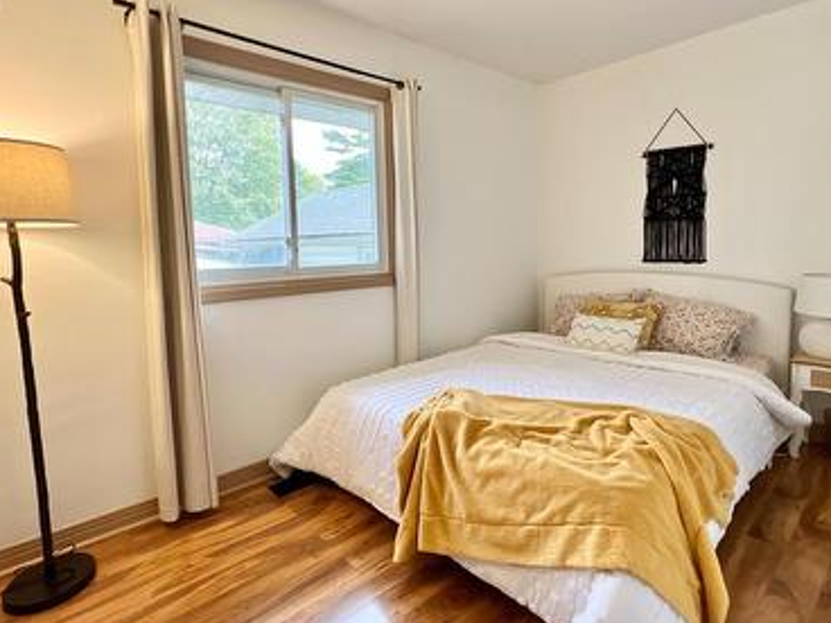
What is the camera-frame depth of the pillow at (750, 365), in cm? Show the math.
Edge pixels: (733, 356), (771, 370)
Real size across the view ~ 22.6 cm
Apparent size = sqrt((771 - 733)**2 + (370 - 356)**2) = 40 px
Focal length ~ 480 px
Depth = focal length * real size / apparent size = 480 * 22.6 / 40 = 271.2 cm
